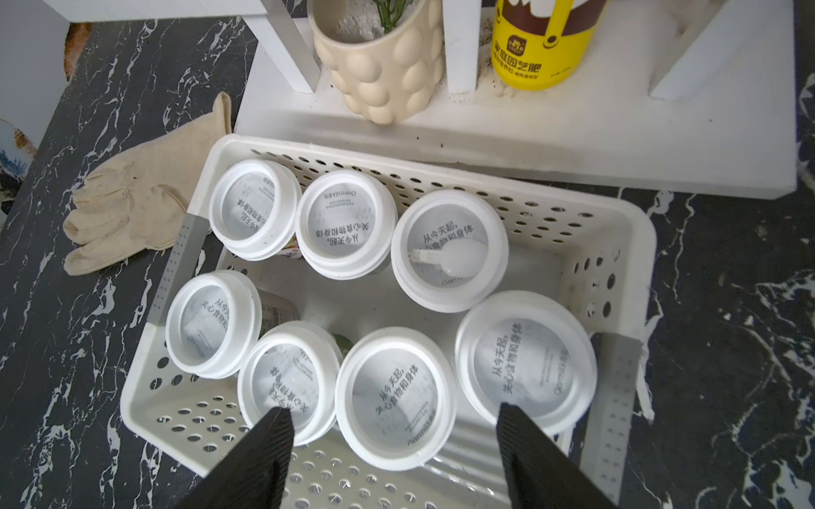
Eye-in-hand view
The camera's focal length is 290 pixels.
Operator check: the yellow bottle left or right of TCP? right
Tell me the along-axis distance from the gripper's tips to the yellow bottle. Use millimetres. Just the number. 166
